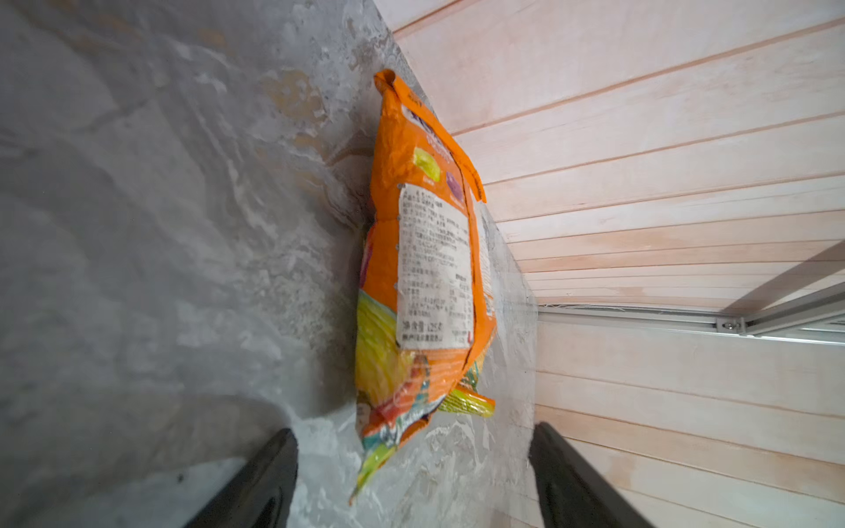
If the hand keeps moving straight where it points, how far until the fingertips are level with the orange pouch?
0.032 m

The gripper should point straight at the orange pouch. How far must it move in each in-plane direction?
Right by 0.004 m, up by 0.021 m

